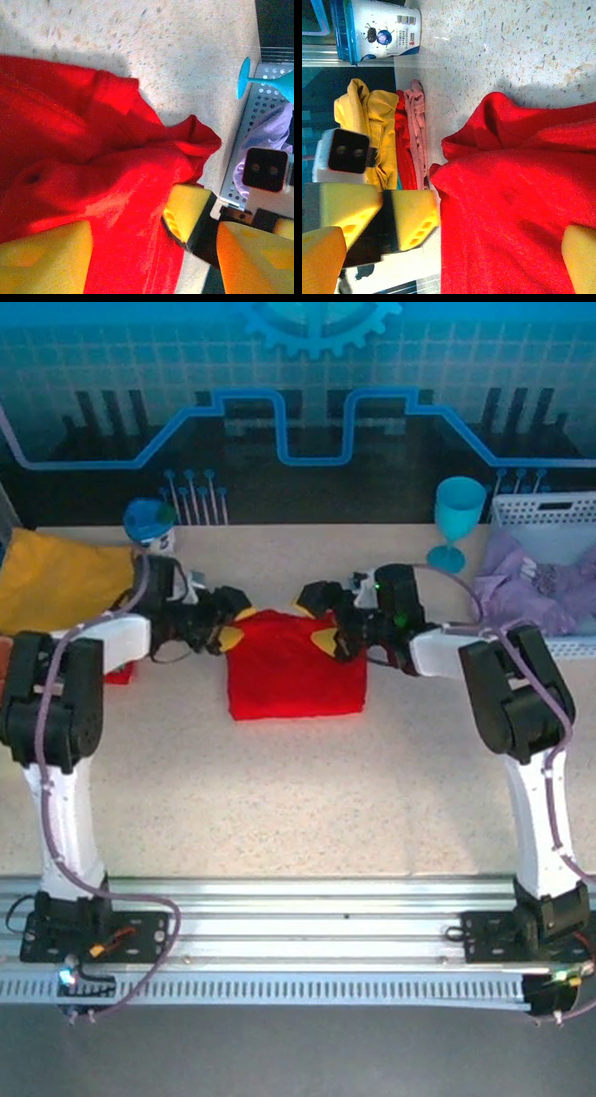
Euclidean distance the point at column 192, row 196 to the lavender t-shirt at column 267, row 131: 11.8 inches.
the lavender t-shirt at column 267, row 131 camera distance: 17.6 inches.
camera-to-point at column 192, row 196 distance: 8.8 inches.
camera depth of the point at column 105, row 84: 4.9 inches.
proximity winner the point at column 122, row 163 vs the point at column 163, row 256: The point at column 122, row 163.
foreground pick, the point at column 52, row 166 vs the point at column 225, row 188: The point at column 52, row 166.
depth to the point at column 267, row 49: 19.4 inches.
